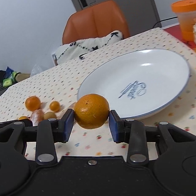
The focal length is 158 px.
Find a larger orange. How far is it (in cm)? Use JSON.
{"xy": [91, 111], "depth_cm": 13.6}
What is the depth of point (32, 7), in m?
1.621
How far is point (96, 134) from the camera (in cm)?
23.7
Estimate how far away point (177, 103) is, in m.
0.218
